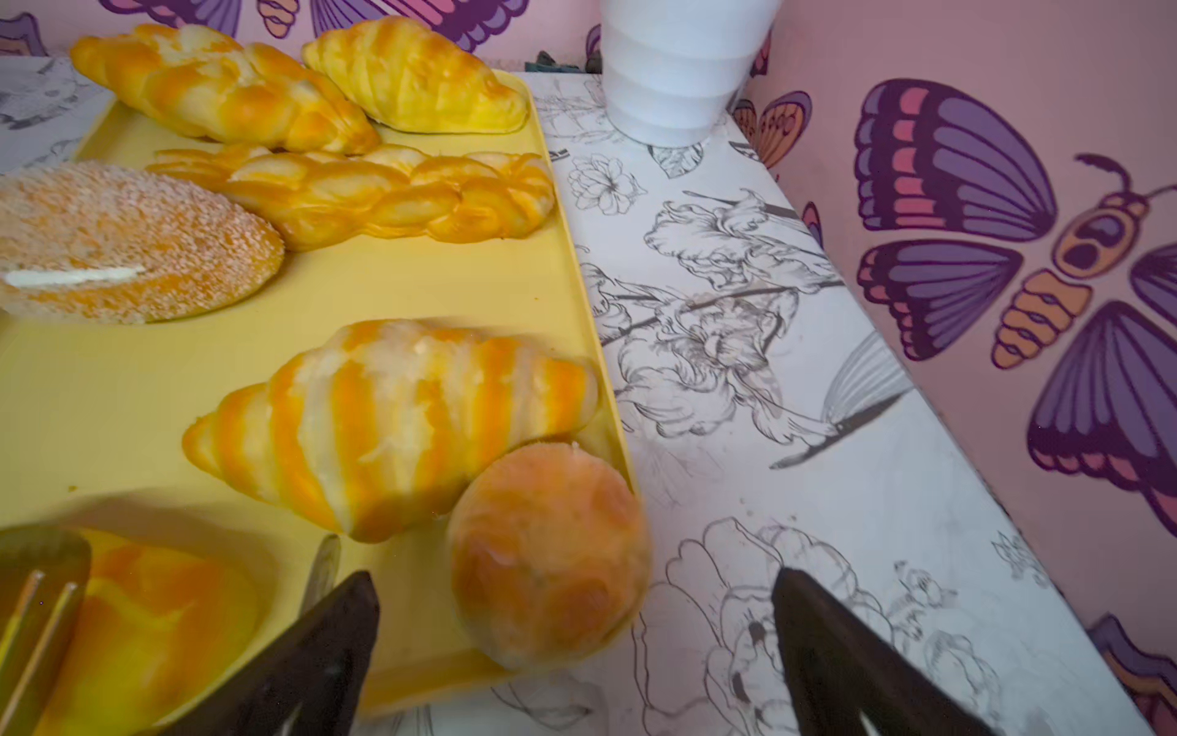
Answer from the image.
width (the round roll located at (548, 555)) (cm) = 6.5
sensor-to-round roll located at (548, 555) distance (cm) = 12.6
